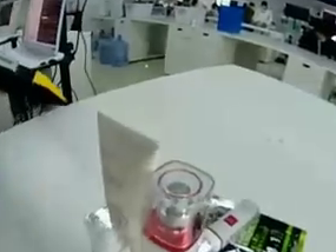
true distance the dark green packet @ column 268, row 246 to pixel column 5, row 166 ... 0.48 m
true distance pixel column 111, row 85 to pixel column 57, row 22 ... 2.27 m
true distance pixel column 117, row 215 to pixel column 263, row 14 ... 5.48 m
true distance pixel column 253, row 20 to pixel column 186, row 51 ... 2.82 m
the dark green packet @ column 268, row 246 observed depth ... 0.28 m
